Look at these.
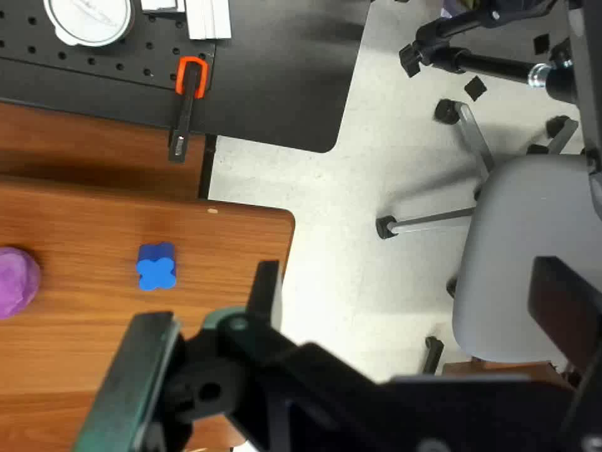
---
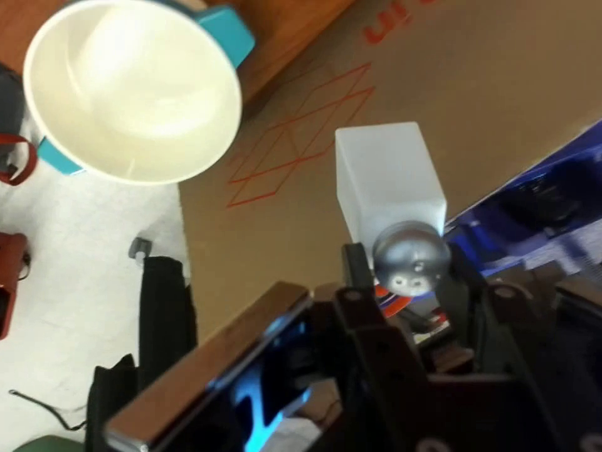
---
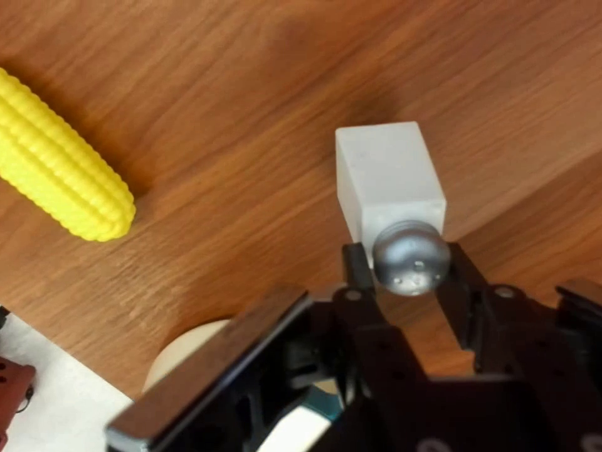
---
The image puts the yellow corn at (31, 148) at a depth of 19.5 cm.
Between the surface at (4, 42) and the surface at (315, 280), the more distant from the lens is the surface at (315, 280).
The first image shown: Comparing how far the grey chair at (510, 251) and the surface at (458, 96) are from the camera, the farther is the surface at (458, 96).
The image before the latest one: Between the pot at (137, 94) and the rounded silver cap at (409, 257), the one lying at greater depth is the pot.
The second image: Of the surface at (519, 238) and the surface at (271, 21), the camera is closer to the surface at (271, 21).
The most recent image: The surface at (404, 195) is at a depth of 15.1 cm.
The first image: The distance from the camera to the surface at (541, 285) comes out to 15.0 cm.
